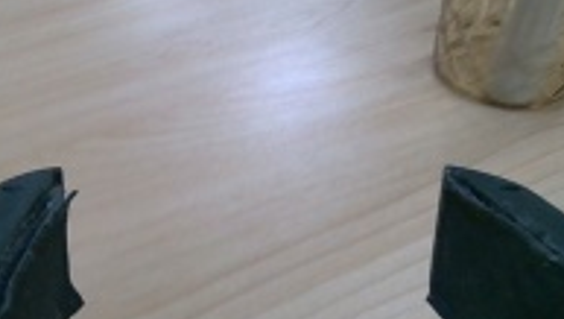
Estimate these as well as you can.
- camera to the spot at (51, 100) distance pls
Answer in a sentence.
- Seen from the camera, the spot at (51, 100) lies at a depth of 12.6 inches.
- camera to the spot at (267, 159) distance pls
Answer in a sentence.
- Seen from the camera, the spot at (267, 159) lies at a depth of 11.6 inches.
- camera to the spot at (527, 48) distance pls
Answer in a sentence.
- Seen from the camera, the spot at (527, 48) lies at a depth of 12.1 inches.
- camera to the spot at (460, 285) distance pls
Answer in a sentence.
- Seen from the camera, the spot at (460, 285) lies at a depth of 3.9 inches.
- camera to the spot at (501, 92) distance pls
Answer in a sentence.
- Seen from the camera, the spot at (501, 92) lies at a depth of 12.9 inches.
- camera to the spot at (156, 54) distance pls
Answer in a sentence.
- Seen from the camera, the spot at (156, 54) lies at a depth of 14.1 inches.
